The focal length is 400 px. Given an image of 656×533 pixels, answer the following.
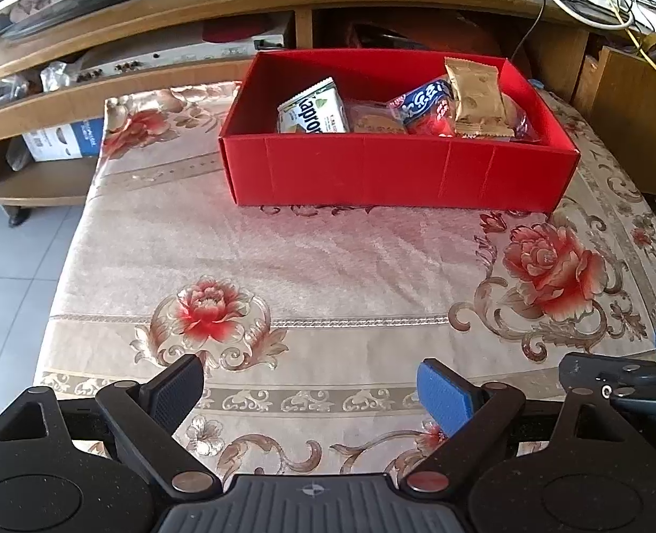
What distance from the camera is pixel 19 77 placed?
0.46 metres

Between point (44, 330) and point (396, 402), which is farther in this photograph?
point (44, 330)

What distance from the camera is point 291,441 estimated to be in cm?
21.2

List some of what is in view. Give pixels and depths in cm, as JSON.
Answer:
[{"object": "wooden TV stand", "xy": [260, 2], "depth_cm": 36.8}, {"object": "gold packet", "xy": [474, 96], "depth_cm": 29.6}, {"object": "tablecloth", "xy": [314, 258], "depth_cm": 29.4}, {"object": "red cardboard box", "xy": [392, 174], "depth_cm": 29.7}, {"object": "white-and-green packet", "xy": [314, 107], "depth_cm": 31.8}, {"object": "blue-and-red packet", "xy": [427, 107], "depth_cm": 34.3}]

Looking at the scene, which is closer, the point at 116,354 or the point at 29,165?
the point at 116,354

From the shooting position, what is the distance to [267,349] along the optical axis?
24.7cm

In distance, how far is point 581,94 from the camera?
506mm

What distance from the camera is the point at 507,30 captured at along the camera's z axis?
57.4cm

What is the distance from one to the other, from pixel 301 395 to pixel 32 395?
17.0 cm

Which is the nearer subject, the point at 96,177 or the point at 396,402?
the point at 396,402

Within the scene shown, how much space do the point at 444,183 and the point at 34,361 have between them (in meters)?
0.66

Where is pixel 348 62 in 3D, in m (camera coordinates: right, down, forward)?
(0.024, -0.223, 0.396)

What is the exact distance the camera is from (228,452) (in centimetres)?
20.7

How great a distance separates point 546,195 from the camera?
0.30 meters

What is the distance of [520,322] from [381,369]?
106 millimetres

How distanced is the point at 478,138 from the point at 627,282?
18.0 centimetres

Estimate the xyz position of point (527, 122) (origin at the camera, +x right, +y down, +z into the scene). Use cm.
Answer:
(18.8, -13.5, 32.5)

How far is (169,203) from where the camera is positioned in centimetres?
33.3
